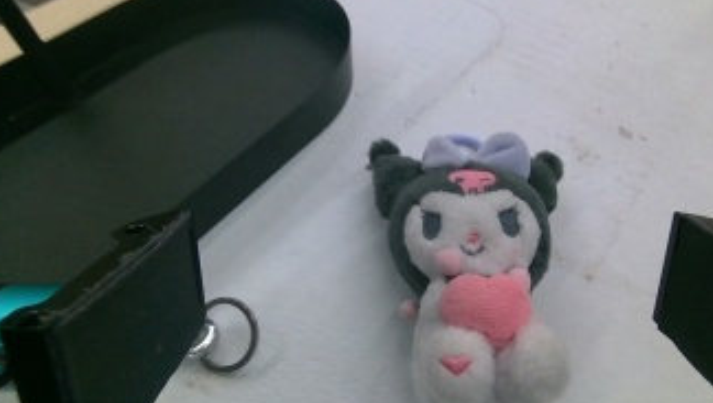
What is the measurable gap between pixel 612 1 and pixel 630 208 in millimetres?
190

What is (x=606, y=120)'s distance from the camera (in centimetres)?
26.9

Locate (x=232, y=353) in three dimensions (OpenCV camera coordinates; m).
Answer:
(-0.052, 0.064, 0.202)

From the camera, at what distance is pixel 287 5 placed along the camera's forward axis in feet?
1.089

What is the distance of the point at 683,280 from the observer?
0.278 ft

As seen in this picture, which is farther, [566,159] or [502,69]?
[502,69]

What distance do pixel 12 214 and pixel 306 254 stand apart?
0.153m

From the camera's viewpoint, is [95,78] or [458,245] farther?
[95,78]

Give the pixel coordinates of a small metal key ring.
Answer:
[232, 333]

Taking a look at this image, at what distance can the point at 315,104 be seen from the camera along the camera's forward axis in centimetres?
25.5

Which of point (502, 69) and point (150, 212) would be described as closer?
point (150, 212)

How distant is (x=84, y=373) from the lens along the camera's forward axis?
0.200 feet

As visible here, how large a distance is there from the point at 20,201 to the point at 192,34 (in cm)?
15.1

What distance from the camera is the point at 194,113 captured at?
0.941 feet

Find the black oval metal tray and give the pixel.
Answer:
(135, 146)

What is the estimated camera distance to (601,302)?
0.205m

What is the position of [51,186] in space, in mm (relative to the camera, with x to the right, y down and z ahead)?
(-160, -8, 259)

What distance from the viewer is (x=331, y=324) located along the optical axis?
20.7 centimetres

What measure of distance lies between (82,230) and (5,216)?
4.3cm
